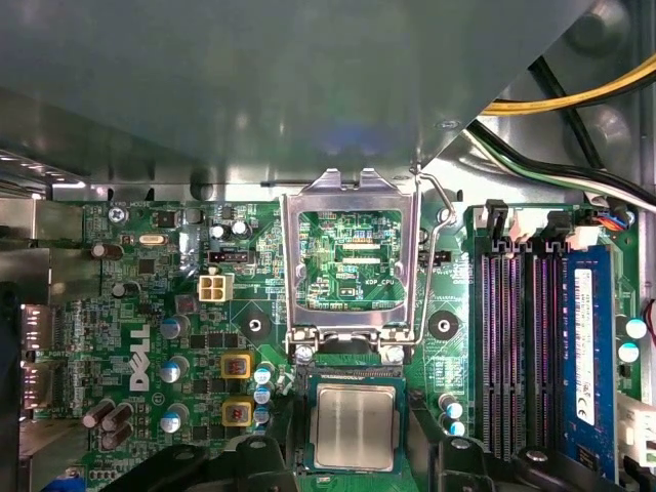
depth reading for point x=442, y=73	0.071 m.
point x=95, y=104 camera distance	0.085 m.
depth reading for point x=363, y=377	0.155 m.
point x=316, y=353 z-depth	0.161 m.
